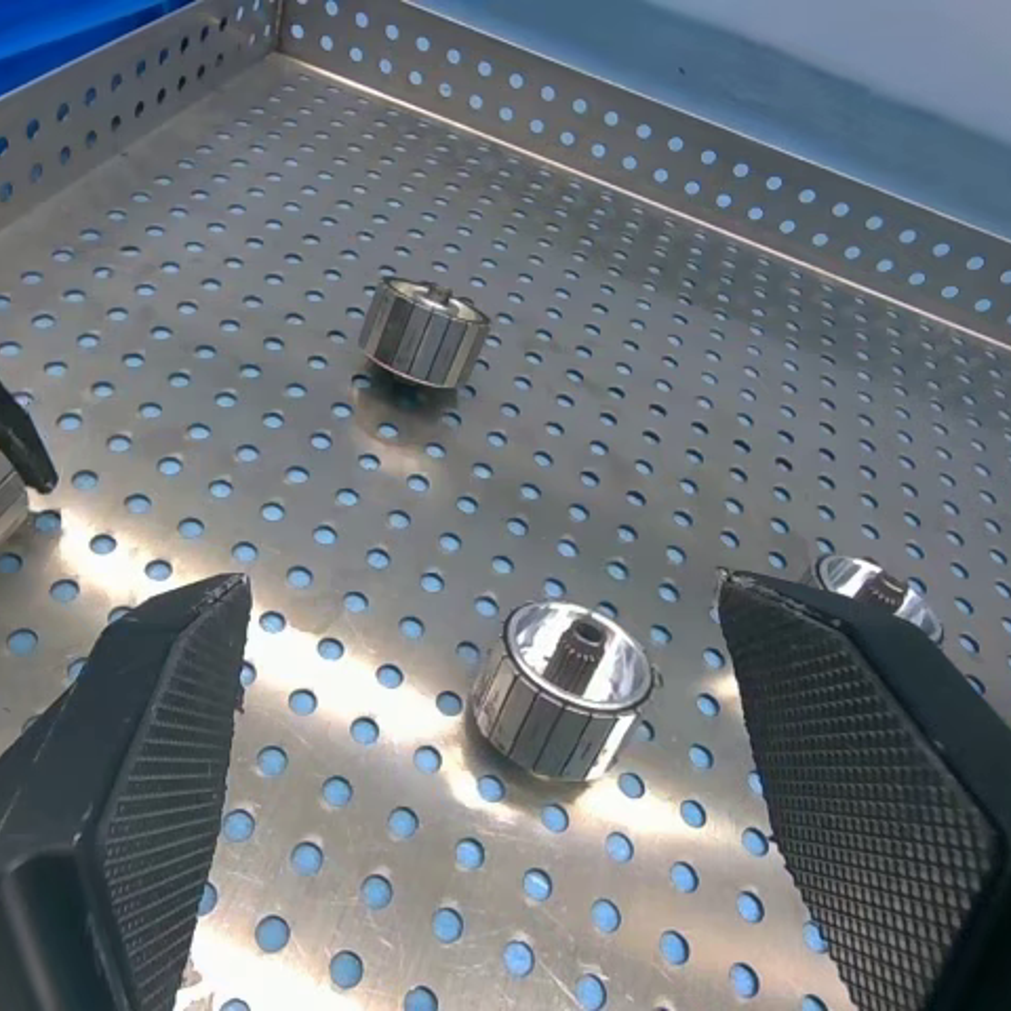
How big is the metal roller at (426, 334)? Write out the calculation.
Real size ≈ 3.5 cm
Edge pixels: (370, 313), (476, 353)
Apparent size = sqrt((476 - 370)^2 + (353 - 313)^2) = 113 px
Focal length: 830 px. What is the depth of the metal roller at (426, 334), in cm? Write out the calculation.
Depth = focal length * real size / apparent size = 830 * 3.5 / 113 = 25.7 cm
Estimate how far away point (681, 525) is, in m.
0.266
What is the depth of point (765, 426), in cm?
31.2
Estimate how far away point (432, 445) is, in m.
0.263
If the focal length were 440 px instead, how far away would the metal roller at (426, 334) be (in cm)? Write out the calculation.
Depth = focal length * real size / apparent size = 440 * 3.5 / 113 = 13.6 cm
